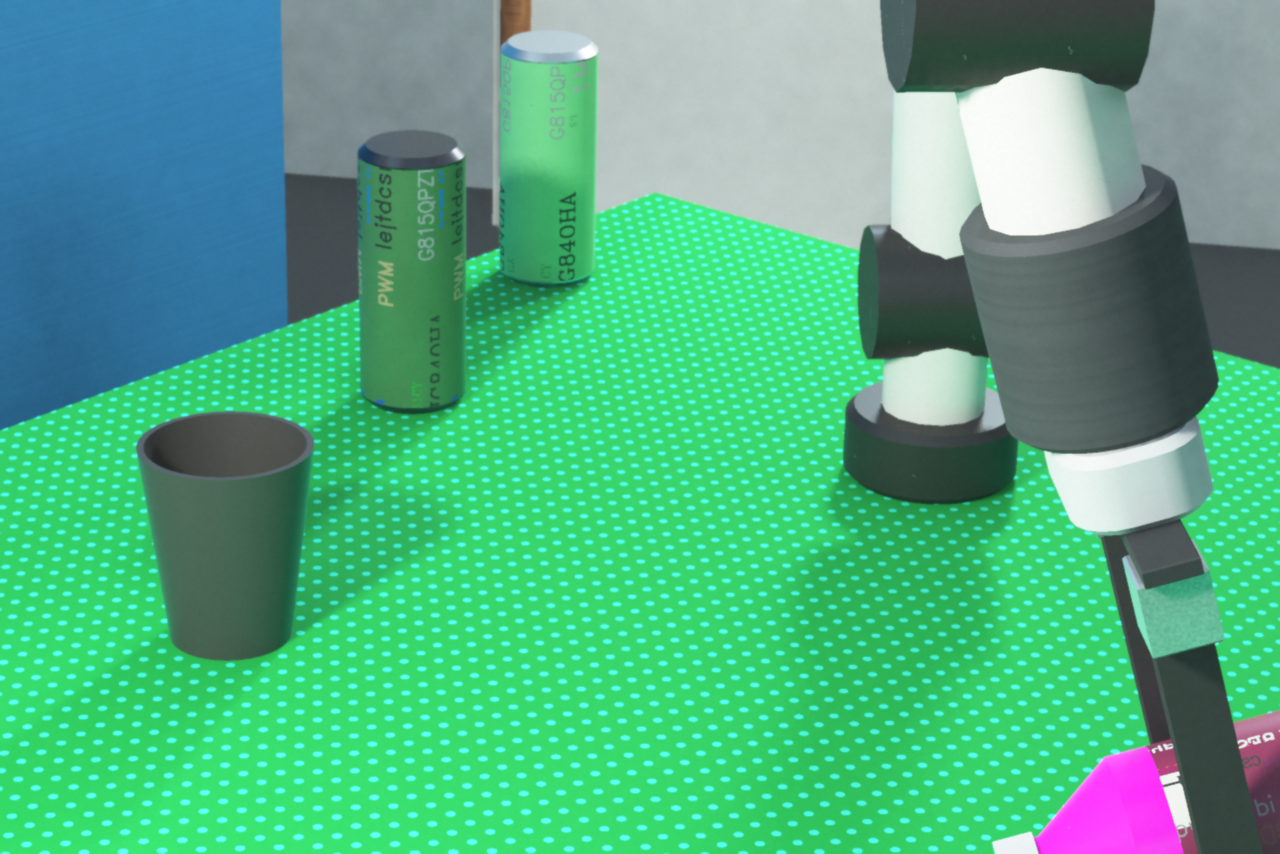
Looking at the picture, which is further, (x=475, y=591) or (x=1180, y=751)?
(x=475, y=591)

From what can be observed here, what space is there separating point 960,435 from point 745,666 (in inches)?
8.12

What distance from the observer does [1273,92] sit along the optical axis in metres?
4.59

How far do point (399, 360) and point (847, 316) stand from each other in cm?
28.1

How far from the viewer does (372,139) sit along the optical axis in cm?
158.9

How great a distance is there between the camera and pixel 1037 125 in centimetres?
93.9

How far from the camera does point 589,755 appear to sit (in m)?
1.29

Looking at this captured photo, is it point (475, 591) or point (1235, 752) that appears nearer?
point (1235, 752)

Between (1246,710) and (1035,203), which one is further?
(1246,710)

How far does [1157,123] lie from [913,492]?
10.519ft

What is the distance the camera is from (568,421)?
1611mm

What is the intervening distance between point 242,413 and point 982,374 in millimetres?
363

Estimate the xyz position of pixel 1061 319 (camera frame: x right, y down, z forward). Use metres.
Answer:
(0.124, -0.032, 0.953)

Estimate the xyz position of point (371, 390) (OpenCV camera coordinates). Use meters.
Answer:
(-0.134, -0.018, 1.614)

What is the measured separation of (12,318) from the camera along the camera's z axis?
6.616 feet

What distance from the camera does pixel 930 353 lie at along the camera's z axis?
1512 mm

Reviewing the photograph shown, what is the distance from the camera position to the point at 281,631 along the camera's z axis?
4.489 feet
